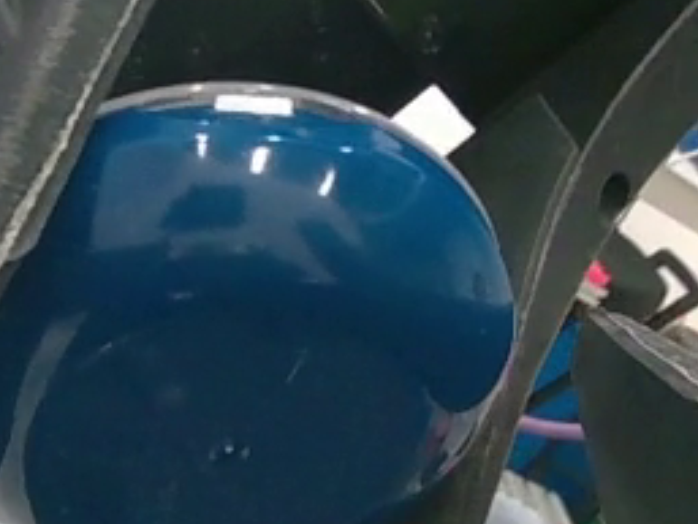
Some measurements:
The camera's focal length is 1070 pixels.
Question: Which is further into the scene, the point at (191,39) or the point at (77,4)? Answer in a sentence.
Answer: Of the point at (191,39) and the point at (77,4), the camera is farther from the point at (191,39).

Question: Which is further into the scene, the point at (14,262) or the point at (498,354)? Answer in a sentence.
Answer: Of the point at (14,262) and the point at (498,354), the camera is farther from the point at (498,354).

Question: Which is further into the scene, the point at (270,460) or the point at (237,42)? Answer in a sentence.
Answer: Of the point at (270,460) and the point at (237,42), the camera is farther from the point at (237,42).

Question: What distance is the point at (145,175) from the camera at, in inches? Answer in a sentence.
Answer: From the lens, the point at (145,175) is about 4.1 inches away.

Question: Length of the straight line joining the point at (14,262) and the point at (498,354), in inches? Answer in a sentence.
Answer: The vector from the point at (14,262) to the point at (498,354) has a length of 2.3 inches.

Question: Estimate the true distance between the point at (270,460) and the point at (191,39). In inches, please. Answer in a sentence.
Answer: The distance separating the point at (270,460) and the point at (191,39) is roughly 3.1 inches.

